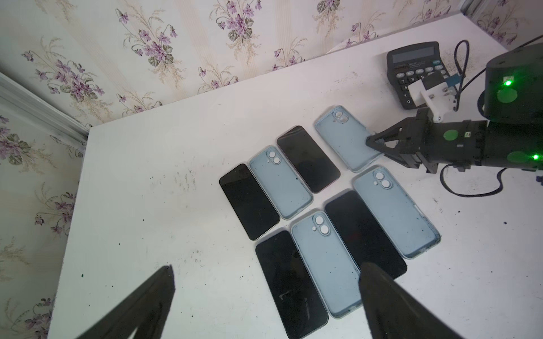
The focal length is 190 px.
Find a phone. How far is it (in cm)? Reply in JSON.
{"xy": [290, 284], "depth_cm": 32.2}
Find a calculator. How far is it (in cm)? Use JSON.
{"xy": [411, 58], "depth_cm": 45.5}
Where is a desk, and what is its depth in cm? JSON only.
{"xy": [147, 205], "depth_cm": 42.9}
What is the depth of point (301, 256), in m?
0.338
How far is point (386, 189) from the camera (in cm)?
37.0
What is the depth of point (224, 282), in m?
0.345
